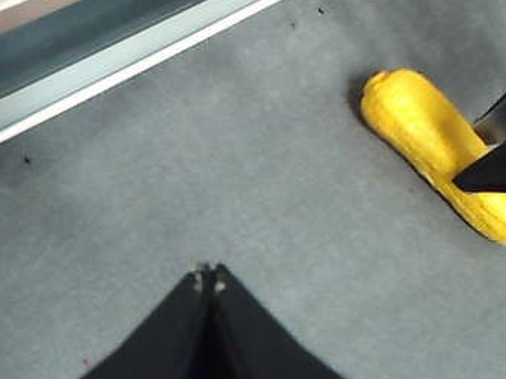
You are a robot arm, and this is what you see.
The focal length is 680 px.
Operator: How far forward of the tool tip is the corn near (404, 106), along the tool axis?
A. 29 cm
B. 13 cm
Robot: A
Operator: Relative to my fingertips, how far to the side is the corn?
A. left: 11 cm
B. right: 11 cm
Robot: B
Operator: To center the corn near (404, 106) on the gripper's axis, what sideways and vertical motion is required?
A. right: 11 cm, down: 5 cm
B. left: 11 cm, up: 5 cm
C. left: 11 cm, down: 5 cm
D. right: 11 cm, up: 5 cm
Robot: A
